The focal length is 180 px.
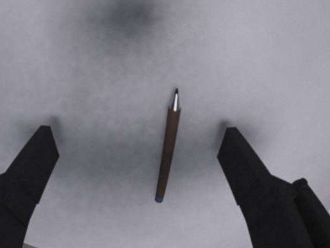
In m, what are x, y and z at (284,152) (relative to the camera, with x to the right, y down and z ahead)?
(0.104, 0.026, 0.133)

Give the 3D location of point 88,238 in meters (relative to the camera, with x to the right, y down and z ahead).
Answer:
(-0.101, 0.165, 0.203)

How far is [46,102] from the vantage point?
3.64 inches

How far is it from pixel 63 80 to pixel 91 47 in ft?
0.083

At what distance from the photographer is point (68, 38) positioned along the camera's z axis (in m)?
0.075

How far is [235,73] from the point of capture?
9.3 cm

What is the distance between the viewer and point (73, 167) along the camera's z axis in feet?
0.402

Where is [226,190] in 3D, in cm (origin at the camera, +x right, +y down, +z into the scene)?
(5.6, 6.0, 15.0)

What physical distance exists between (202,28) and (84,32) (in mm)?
59

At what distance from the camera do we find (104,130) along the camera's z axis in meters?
0.106

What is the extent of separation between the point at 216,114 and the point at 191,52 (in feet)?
0.132

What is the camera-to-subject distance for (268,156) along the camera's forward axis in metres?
0.132

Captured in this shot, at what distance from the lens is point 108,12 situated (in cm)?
7.1

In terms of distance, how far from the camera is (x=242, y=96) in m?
0.101

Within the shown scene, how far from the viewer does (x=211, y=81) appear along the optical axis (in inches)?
3.73
